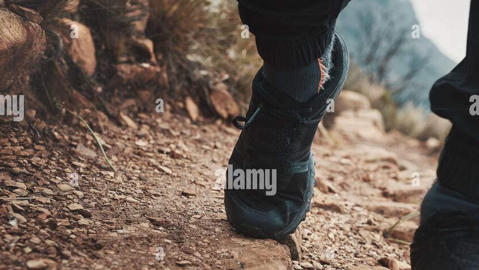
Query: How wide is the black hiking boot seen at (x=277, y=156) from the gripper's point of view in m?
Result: 0.101
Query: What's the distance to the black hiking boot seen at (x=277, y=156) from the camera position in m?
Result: 0.745
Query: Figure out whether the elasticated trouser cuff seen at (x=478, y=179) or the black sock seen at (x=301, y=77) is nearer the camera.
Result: elasticated trouser cuff
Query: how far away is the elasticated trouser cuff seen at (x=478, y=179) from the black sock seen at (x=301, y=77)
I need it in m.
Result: 0.233
